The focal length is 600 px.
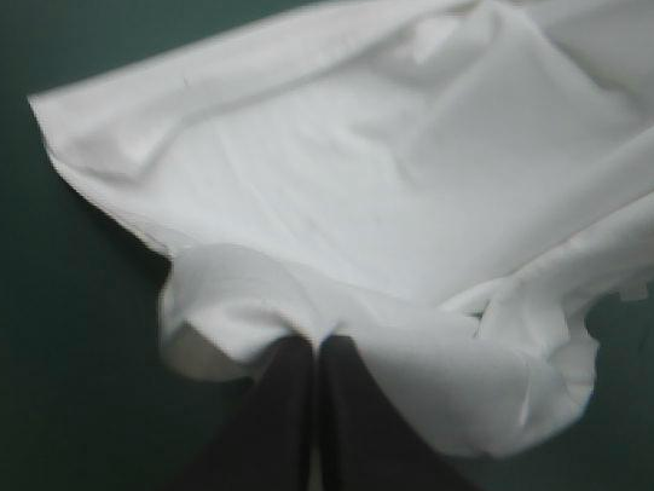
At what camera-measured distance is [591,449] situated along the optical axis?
1.329 feet

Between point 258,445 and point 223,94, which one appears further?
point 223,94

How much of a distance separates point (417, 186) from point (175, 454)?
0.256m

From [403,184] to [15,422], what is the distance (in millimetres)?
318

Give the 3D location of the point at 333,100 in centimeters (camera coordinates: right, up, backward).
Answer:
(0.5, 12.0, -49.0)

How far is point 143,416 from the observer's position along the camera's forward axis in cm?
40.1

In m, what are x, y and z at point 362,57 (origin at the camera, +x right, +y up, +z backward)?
(0.029, 0.158, -0.498)

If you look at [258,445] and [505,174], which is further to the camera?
[505,174]

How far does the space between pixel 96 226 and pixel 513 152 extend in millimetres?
322

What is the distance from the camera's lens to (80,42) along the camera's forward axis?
48.8 cm

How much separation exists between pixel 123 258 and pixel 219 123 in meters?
0.131

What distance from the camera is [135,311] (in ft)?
1.389

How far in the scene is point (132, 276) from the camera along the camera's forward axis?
0.431 m

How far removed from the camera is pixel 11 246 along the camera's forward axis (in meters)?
0.435

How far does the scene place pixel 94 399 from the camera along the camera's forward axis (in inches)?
15.96

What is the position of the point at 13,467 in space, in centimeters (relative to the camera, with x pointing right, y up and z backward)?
(-20.1, -14.3, -39.1)

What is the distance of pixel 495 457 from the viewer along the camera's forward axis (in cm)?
37.5

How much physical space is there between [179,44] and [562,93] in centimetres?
31.4

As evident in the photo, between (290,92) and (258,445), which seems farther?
(290,92)

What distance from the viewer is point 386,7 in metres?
0.511

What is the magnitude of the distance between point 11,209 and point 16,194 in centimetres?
1.3
